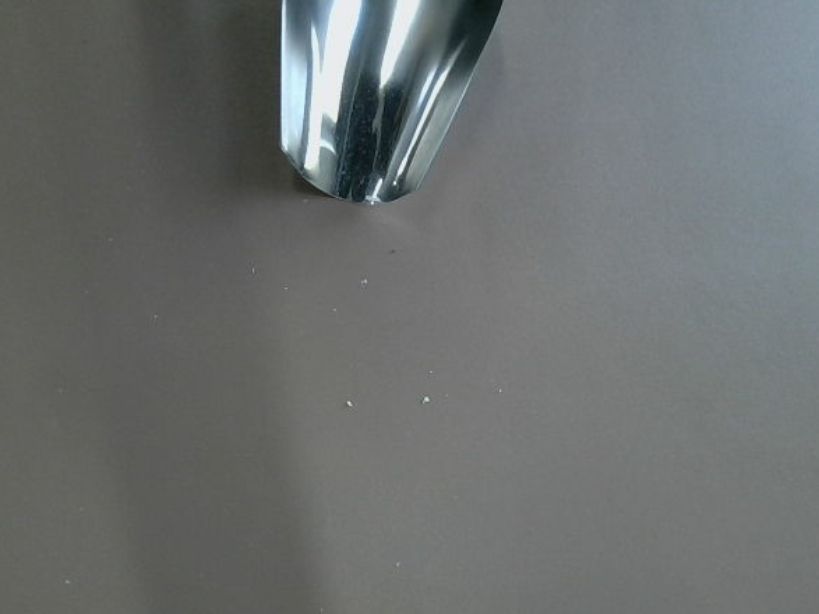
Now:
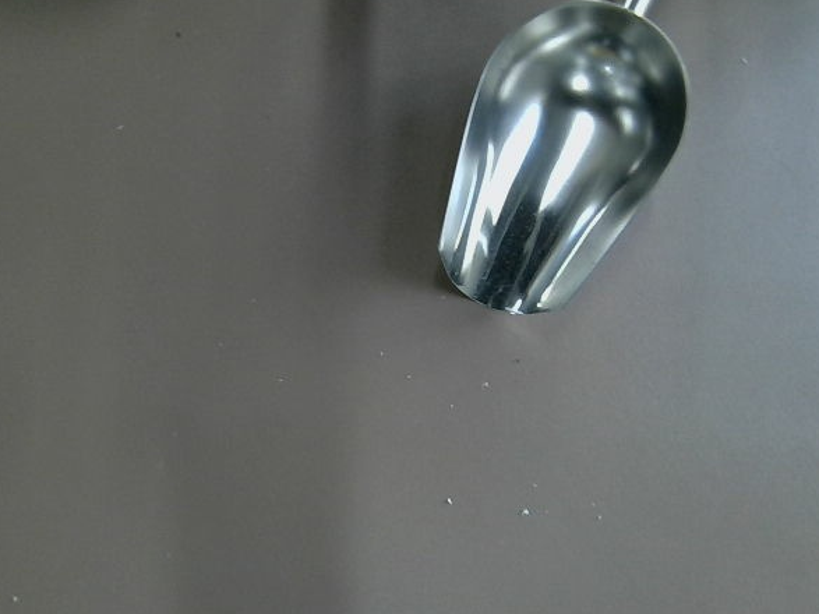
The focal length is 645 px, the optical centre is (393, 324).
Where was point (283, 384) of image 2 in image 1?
[160, 319]
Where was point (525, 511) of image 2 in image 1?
[425, 399]
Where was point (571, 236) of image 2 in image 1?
[418, 106]
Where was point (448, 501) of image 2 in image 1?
[348, 404]
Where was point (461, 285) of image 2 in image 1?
[316, 183]
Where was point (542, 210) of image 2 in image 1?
[383, 84]
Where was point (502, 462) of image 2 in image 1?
[396, 355]
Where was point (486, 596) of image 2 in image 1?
[403, 488]
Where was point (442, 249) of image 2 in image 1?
[287, 149]
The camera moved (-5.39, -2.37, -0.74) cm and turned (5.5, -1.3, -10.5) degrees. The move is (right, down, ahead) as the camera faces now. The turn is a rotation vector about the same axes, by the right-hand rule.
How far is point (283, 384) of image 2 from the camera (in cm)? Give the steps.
In image 1: (160, 319)
Lens distortion: small
With the camera's turn undone = (160, 319) rotated by (-5.5, 1.3, 10.5) degrees = (175, 340)
Disparity in x = 175 - 283 = -108 px
Pixels from centre = 175 - 393 = -218 px
Depth = (focal length × move right - pixels from centre × move ahead) / disparity = (645 × (-5.39) - (-218) × (-0.74)) / (-108) = (-3476.55 - 161.32) / (-108) = -3637.87 / (-108) = 33.7 cm
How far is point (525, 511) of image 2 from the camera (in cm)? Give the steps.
In image 1: (425, 399)
Lens distortion: small
With the camera's turn undone = (425, 399) rotated by (-5.5, 1.3, 10.5) degrees = (420, 468)
Disparity in x = 420 - 525 = -105 px
Pixels from centre = 420 - 393 = 27 px
Depth = (focal length × move right - pixels from centre × move ahead) / disparity = (645 × (-5.39) - 27 × (-0.74)) / (-105) = (-3476.55 - (-19.98)) / (-105) = -3456.57 / (-105) = 32.9 cm
